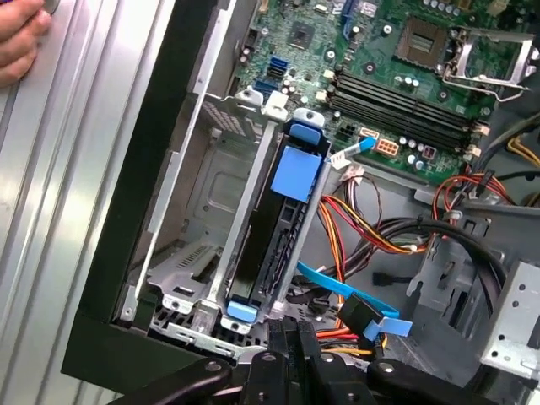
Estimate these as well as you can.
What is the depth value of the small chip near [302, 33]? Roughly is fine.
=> 12 inches
